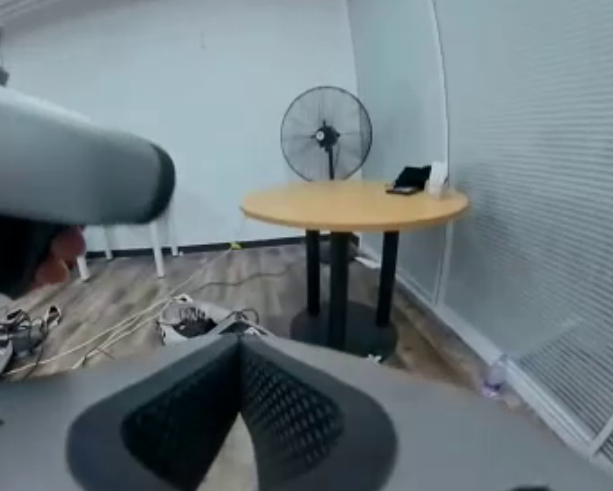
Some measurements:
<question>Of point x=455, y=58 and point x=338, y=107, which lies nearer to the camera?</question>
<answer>Point x=455, y=58.</answer>
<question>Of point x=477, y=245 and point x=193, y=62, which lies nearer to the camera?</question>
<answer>Point x=477, y=245.</answer>
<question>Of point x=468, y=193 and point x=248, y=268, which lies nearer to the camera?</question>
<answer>Point x=468, y=193.</answer>
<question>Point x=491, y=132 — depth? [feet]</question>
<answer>3.4 feet.</answer>
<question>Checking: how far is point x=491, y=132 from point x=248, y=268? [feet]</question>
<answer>6.1 feet.</answer>
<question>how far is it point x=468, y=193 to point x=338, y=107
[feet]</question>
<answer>4.8 feet.</answer>
